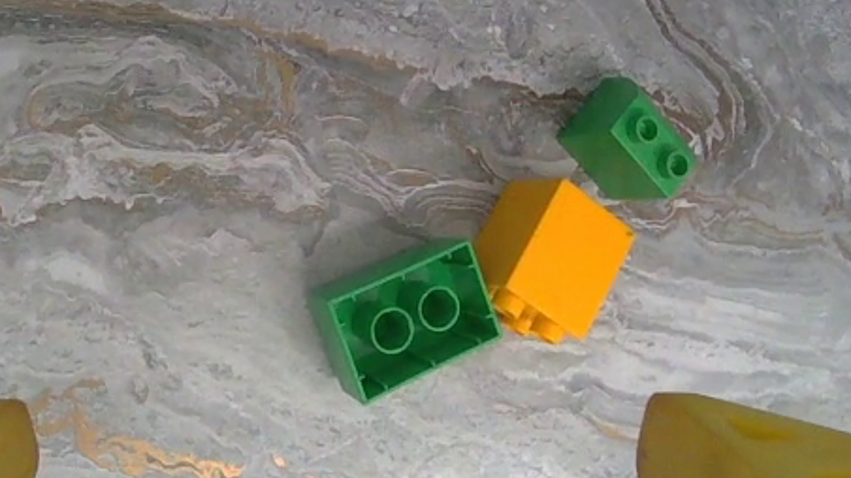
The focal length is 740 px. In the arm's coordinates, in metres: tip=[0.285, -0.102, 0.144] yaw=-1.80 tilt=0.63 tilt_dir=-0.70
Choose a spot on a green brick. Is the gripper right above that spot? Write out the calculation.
Green brick: pixel (407, 318)
Where the gripper would land: (196, 327)
Offset right in the picture ≈ 0.058 m
Offset up in the picture ≈ 0.002 m
Picture right, in the arm's axes = (cos(yaw), sin(yaw)) = (cos(-1.80), sin(-1.80)) = (-0.227, -0.974)
Picture up, in the arm's axes = (-sin(yaw), cos(yaw)) = (0.974, -0.227)
Move = offset right * picture right + offset up * picture up = 0.058 * (-0.227, -0.974) + 0.002 * (0.974, -0.227) = (-0.011, -0.057) m
New position = tip + move = (0.285, -0.102) + (-0.011, -0.057) = (0.274, -0.159) m
Length of the move = sqrt((-0.011)^2 + (-0.057)^2) = 0.058 m
Lined up (within 0.02 m)? 0.058 >= 0.02, so no
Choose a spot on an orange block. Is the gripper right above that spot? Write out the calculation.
Orange block: pixel (558, 258)
Where the gripper would land: (196, 327)
Offset right in the picture ≈ 0.102 m
Offset up in the picture ≈ 0.019 m
Picture right, in the arm's axes = (cos(yaw), sin(yaw)) = (cos(-1.80), sin(-1.80)) = (-0.227, -0.974)
Picture up, in the arm's axes = (-sin(yaw), cos(yaw)) = (0.974, -0.227)
Move = offset right * picture right + offset up * picture up = 0.102 * (-0.227, -0.974) + 0.019 * (0.974, -0.227) = (-0.005, -0.104) m
New position = tip + move = (0.285, -0.102) + (-0.005, -0.104) = (0.280, -0.206) m
Length of the move = sqrt((-0.005)^2 + (-0.104)^2) = 0.104 m
Lined up (within 0.02 m)? 0.104 >= 0.02, so no
